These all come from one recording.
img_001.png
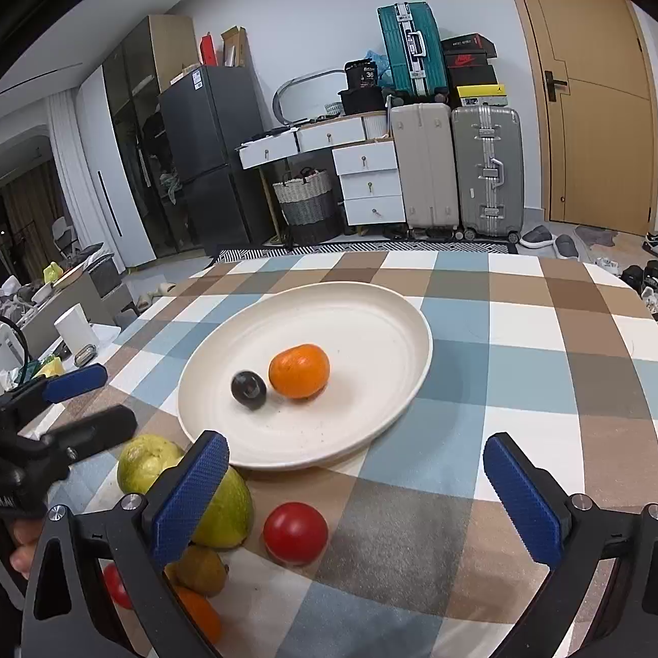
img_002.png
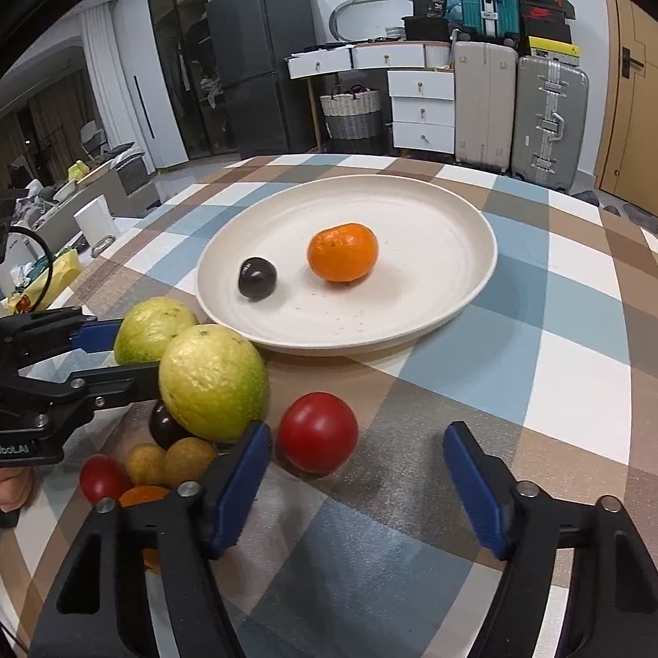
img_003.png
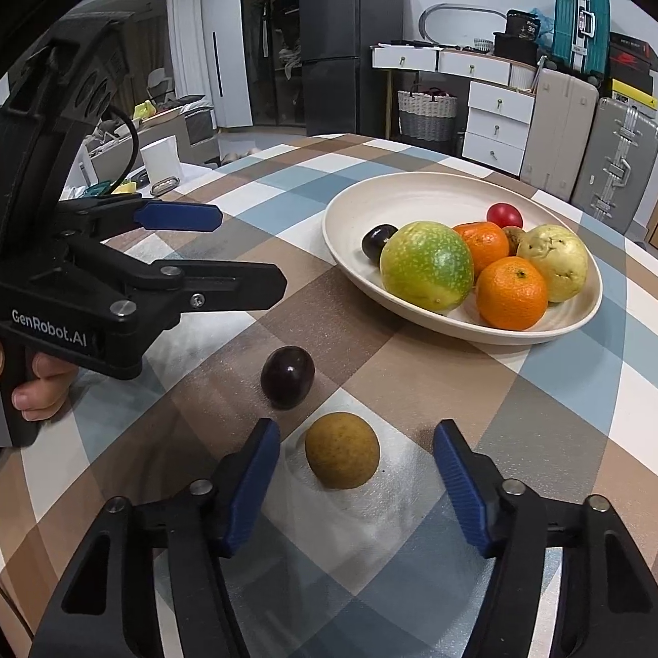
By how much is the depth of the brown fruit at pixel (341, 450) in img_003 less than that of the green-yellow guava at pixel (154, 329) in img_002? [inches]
1.1
